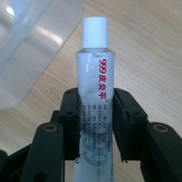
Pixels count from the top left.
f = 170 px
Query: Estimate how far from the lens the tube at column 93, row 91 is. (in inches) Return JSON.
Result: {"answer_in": 3.6}
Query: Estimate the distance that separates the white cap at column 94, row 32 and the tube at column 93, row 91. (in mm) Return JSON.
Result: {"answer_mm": 33}
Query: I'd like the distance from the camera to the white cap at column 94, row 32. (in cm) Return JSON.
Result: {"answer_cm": 9.2}
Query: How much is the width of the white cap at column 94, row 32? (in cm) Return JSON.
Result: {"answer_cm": 1.4}
